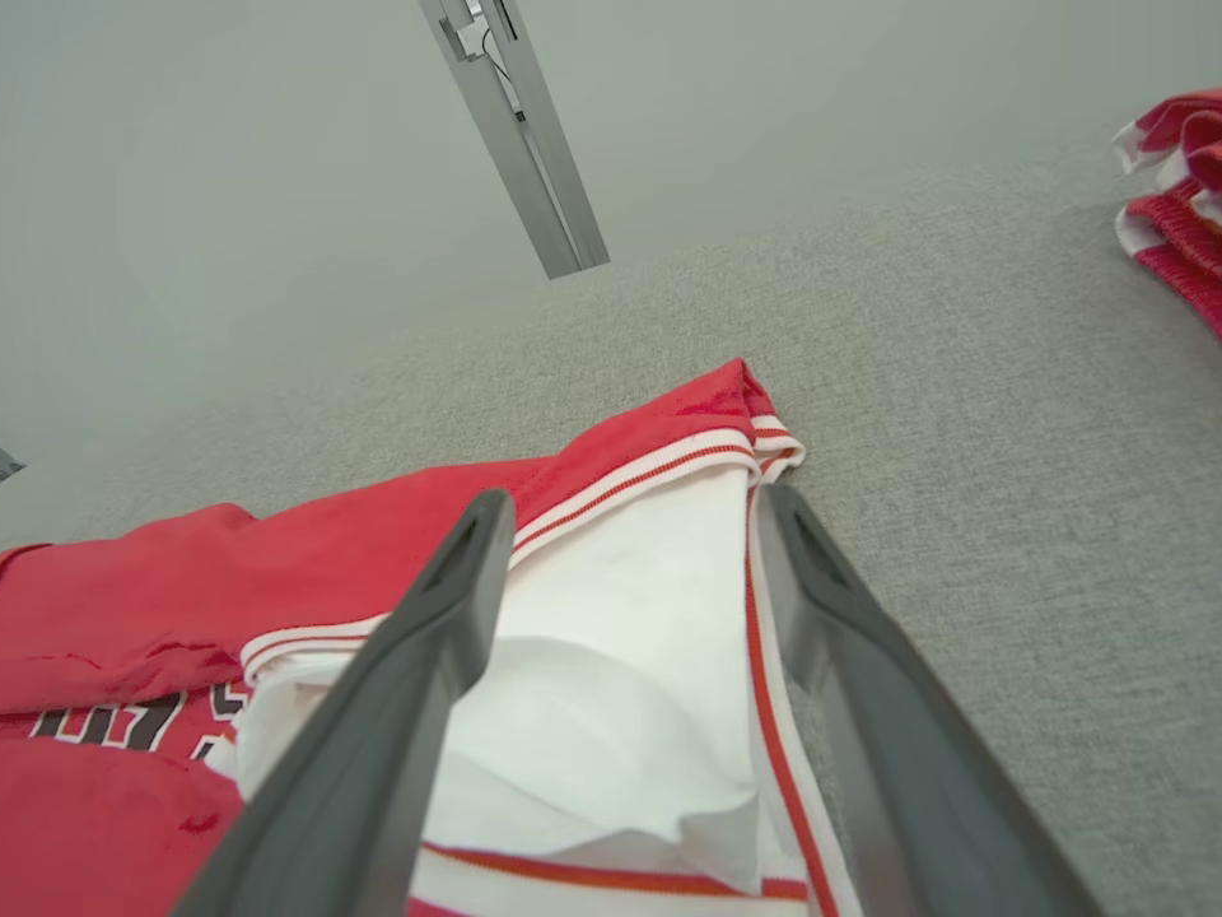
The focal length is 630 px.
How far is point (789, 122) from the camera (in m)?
0.585
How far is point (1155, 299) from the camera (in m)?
0.202
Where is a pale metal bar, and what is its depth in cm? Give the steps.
Position in the image: (507, 126)
Edges: (485, 144), (556, 112)
Span in the image = √((556 - 485)² + (144 - 112)²) = 78 px
True span ≈ 7.7 cm
Distance = focal length · true span / span in the image = 630 · 7.7 / 78 = 62.2 cm
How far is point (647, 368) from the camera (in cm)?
27.0
